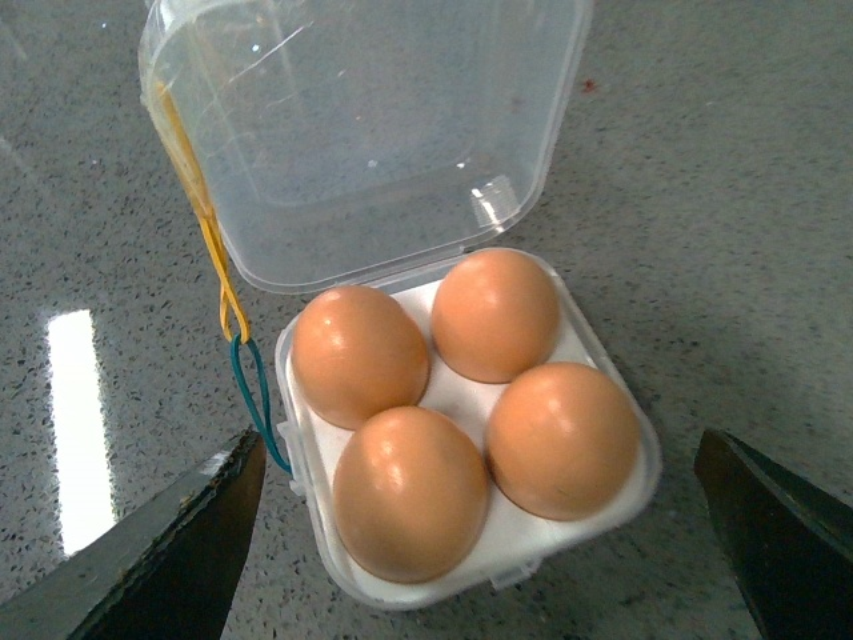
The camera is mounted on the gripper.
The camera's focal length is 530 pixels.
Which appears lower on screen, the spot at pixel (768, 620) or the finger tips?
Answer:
In the image, the spot at pixel (768, 620) appears lower than the finger tips.
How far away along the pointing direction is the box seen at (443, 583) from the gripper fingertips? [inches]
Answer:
The box seen at (443, 583) is 0.4 in ahead.
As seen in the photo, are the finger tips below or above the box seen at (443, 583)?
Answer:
In the photo, the finger tips are above the box seen at (443, 583).
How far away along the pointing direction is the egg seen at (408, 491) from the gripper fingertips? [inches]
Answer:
The egg seen at (408, 491) is 0.6 in ahead.
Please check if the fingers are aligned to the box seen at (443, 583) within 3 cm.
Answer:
Nope.
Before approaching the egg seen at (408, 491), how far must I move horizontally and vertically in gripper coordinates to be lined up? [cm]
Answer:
You'd move 1.2 cm to the left and 2.8 cm down.
